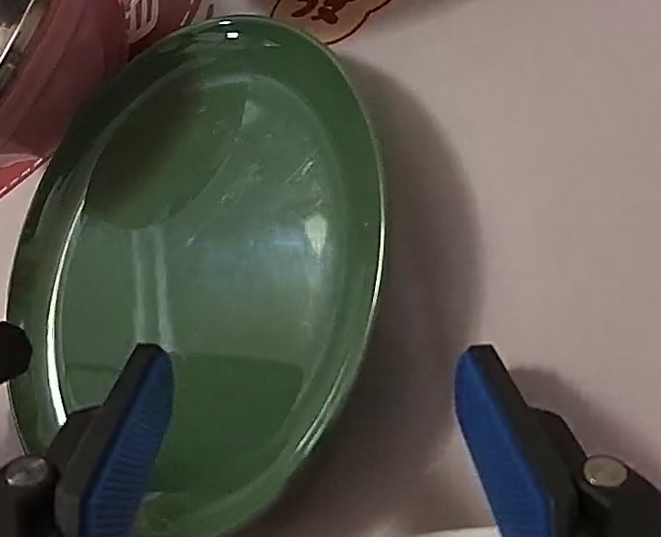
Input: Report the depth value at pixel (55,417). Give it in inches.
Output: Estimated at 7.9 inches.
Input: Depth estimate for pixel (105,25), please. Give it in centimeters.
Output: About 21.7 centimeters.
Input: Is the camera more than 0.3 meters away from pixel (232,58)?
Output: no
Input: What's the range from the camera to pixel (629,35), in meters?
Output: The camera is 0.128 meters from pixel (629,35).
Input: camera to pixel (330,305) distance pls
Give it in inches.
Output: 6.0 inches from the camera.
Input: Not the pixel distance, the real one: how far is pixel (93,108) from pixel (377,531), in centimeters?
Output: About 18.8 centimeters apart.
